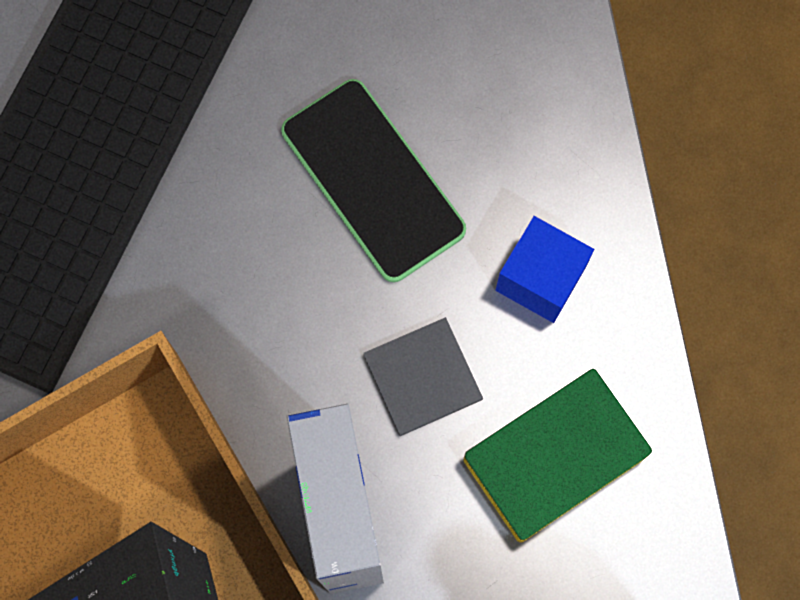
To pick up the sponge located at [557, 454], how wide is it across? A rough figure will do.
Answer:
7 cm
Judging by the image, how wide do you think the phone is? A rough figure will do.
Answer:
7 cm
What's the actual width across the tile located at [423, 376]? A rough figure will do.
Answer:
7 cm
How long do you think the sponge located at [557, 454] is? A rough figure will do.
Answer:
11 cm
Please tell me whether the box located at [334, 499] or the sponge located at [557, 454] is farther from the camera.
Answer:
the sponge
